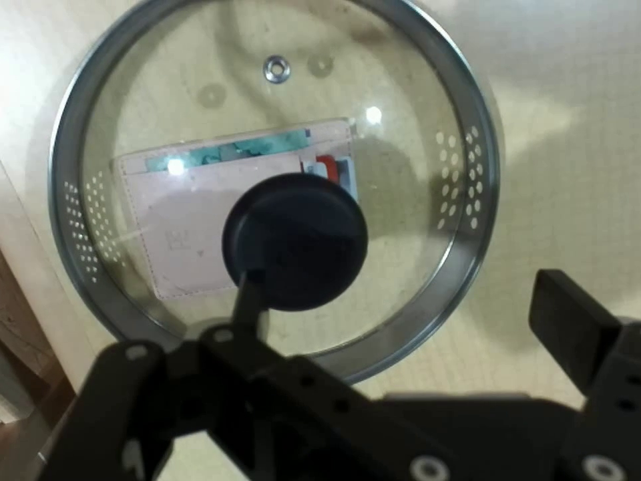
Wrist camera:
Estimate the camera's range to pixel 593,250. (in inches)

Looks like 11.5 inches.

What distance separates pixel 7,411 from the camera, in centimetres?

I'd say 53.1 centimetres.

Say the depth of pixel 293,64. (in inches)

Estimated at 9.2 inches.

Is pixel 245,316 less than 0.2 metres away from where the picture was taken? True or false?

True.

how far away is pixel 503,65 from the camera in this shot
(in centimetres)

Estimated at 24.9 centimetres.

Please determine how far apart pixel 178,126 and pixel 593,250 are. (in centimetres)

I'd say 24.3 centimetres.

